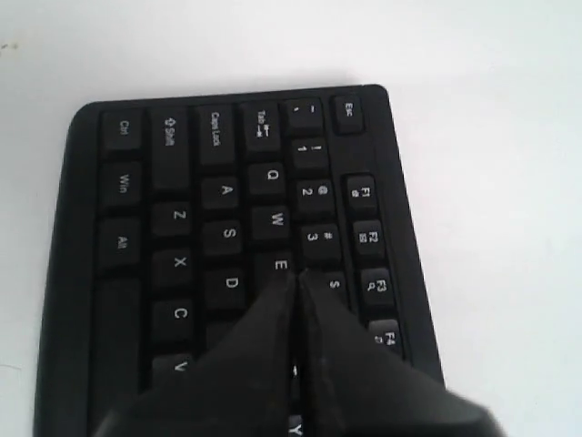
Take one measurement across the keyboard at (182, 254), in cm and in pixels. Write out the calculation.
Actual size ≈ 14.4 cm
Endpoints: (48, 275), (410, 220)
Apparent size = √((410 − 48)² + (275 − 220)²) = 366 px
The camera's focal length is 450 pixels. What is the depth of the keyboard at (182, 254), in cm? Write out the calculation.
Distance from the camera = focal length × actual size ÷ apparent size = 450 × 14.4 ÷ 366 = 17.7 cm
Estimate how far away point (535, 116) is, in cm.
22.1
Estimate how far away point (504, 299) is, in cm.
19.2
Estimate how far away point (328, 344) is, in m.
0.078
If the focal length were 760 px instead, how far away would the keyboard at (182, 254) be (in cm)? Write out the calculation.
Distance from the camera = focal length × actual size ÷ apparent size = 760 × 14.4 ÷ 366 = 29.9 cm
